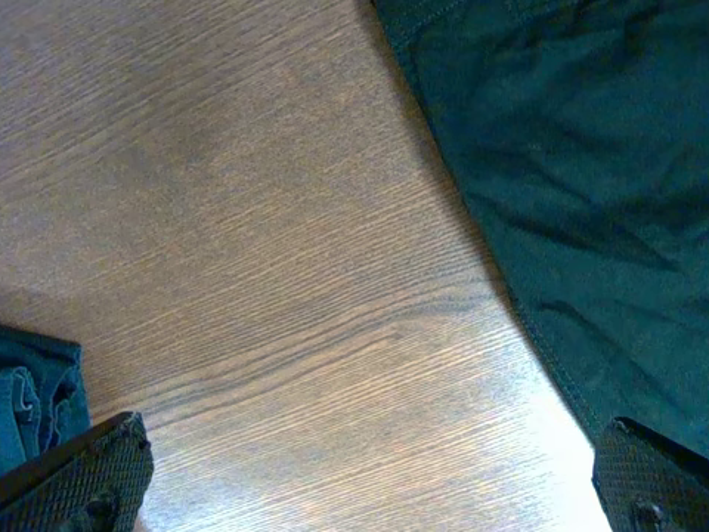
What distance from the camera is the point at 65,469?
7.1 centimetres

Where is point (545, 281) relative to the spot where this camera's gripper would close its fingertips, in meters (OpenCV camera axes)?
(0.101, -0.026, 0.162)

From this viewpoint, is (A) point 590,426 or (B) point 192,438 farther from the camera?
(B) point 192,438

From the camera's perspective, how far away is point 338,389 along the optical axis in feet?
0.971

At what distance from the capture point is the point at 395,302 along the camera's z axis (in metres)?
0.283

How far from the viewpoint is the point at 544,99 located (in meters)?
0.244

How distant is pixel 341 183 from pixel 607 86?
0.148 metres

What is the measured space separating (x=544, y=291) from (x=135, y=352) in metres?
0.252

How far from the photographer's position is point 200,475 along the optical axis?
1.043 ft

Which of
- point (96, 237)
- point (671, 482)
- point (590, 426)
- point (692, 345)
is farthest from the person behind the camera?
point (96, 237)

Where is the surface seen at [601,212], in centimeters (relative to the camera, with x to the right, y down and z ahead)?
(13.1, -2.9, 24.8)

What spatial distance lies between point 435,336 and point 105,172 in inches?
8.66

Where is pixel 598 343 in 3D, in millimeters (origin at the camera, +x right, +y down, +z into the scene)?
(136, 43, 261)

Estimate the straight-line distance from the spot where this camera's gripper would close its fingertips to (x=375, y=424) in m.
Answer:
0.212

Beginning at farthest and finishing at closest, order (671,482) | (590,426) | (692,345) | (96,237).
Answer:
(96,237)
(590,426)
(692,345)
(671,482)

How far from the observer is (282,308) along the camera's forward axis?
0.292 meters

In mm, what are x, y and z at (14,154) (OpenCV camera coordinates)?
(-207, -68, 297)

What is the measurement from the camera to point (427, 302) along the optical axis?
11.04 inches

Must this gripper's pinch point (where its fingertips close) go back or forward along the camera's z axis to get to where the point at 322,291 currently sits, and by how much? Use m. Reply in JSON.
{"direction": "forward", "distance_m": 0.192}

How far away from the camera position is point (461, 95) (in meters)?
0.248

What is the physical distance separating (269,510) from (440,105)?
10.74 inches

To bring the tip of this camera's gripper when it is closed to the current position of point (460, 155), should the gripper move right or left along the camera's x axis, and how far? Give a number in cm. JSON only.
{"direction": "right", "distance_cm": 5.3}

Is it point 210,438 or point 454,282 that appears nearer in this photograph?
point 454,282

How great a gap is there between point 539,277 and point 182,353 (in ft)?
0.721

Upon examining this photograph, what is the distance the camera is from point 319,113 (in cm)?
27.0

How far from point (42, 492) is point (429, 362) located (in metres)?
0.238
